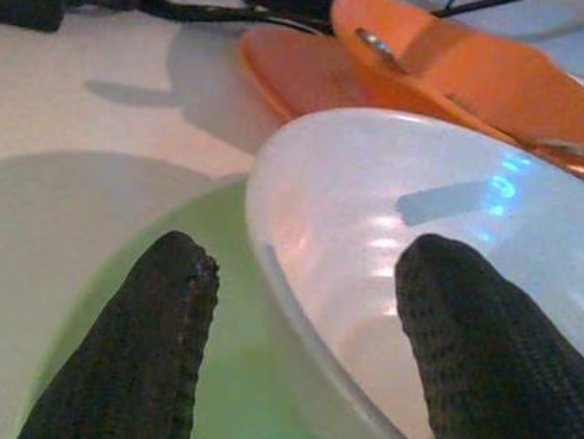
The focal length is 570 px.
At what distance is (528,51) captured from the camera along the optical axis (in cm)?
38.9

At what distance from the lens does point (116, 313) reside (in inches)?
2.91

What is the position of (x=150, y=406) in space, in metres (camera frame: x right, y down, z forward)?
(-0.016, 0.021, 0.063)

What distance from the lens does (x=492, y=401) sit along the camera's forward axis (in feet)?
0.22

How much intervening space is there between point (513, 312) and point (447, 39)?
34.4 centimetres

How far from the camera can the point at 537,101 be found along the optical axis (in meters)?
0.38

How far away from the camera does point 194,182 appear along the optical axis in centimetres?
26.1

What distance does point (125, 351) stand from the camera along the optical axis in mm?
67

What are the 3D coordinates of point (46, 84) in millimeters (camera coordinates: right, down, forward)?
(-126, -69, 282)

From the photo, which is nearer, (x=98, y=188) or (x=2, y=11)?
(x=98, y=188)

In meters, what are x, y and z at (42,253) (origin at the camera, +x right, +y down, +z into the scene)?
(-0.089, 0.012, 0.197)

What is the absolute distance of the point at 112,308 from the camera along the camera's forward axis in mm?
76

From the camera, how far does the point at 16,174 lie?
224 mm

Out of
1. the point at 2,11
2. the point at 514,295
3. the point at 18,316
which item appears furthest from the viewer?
the point at 2,11

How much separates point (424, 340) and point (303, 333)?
2.3 centimetres

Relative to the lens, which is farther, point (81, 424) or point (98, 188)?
point (98, 188)

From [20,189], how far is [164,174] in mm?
64

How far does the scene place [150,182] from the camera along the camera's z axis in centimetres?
25.0

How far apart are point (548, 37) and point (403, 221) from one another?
1.232 feet

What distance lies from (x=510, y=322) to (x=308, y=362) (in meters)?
0.04

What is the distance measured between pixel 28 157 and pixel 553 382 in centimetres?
22.5

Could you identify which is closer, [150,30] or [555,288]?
[555,288]

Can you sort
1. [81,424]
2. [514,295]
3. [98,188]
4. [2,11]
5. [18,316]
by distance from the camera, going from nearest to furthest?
1. [81,424]
2. [514,295]
3. [18,316]
4. [98,188]
5. [2,11]
